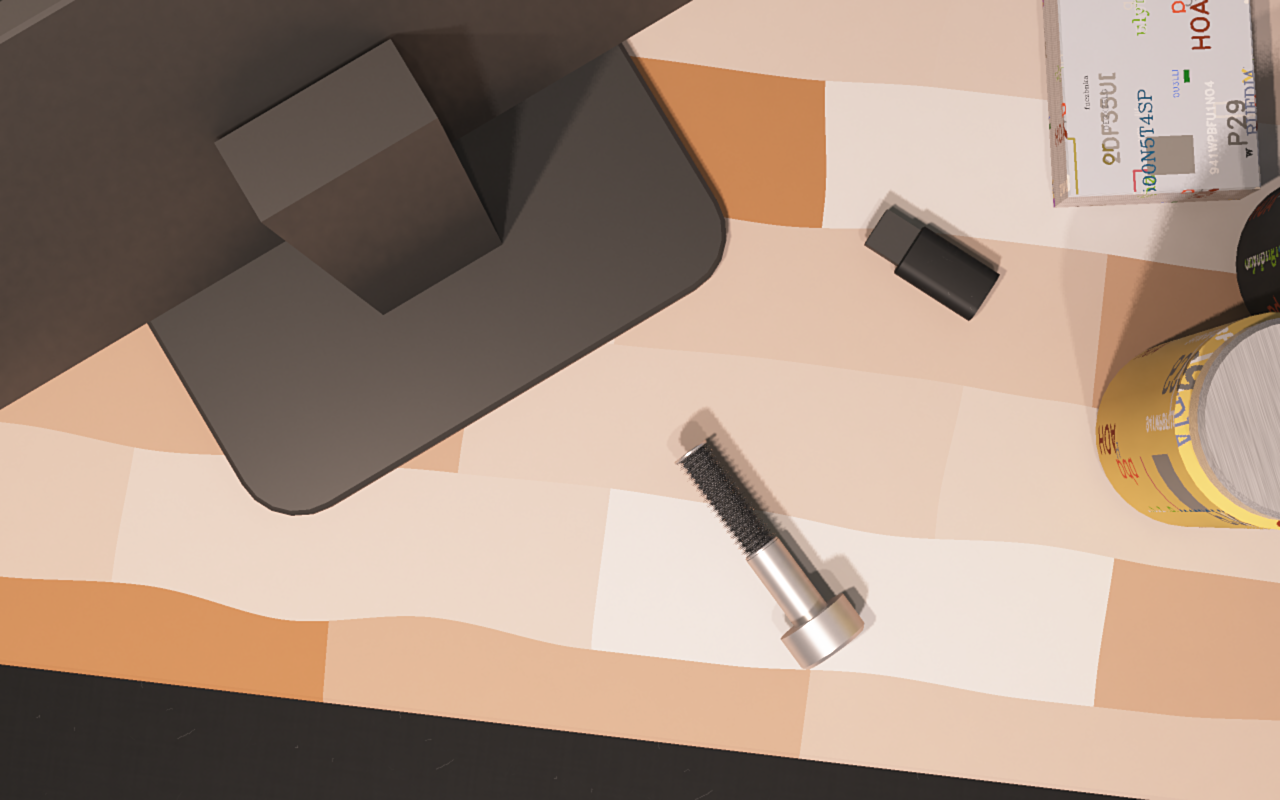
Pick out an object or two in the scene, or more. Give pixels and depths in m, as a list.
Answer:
- plug (933, 264): 0.828 m

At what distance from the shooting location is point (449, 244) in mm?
762

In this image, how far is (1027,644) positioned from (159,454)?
1.165ft

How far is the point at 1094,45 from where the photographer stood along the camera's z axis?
2.676 feet

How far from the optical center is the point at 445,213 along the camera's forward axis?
27.56 inches

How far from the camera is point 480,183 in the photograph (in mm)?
833

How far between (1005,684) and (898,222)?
18.9cm

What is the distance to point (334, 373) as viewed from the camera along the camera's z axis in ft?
2.721

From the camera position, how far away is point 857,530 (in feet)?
2.744

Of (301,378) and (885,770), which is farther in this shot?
(885,770)

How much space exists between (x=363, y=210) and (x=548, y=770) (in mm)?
1006

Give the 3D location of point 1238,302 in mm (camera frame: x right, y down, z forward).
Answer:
(241, -39, 841)

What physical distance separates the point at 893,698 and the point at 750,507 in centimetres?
9.7

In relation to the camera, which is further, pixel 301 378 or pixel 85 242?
pixel 301 378

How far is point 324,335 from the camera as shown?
0.830 m

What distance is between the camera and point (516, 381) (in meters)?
0.829

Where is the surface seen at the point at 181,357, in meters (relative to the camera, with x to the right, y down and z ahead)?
(-0.182, -0.017, 0.830)
